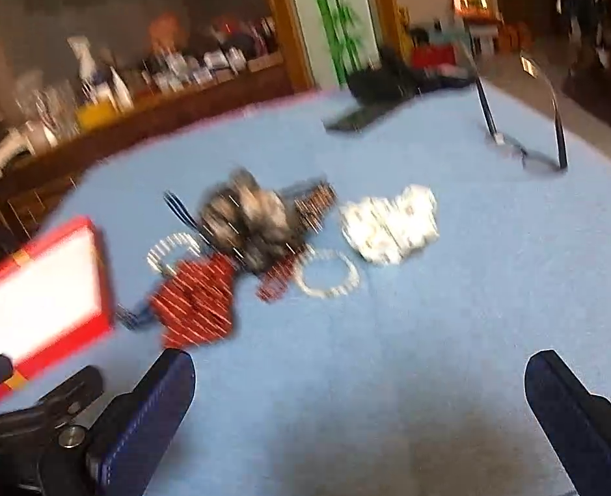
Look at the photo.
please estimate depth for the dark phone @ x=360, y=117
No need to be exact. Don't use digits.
Sixty-four centimetres.
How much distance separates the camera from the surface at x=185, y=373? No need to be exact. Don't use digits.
Eleven centimetres.
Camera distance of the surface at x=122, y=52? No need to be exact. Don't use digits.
One hundred two centimetres.
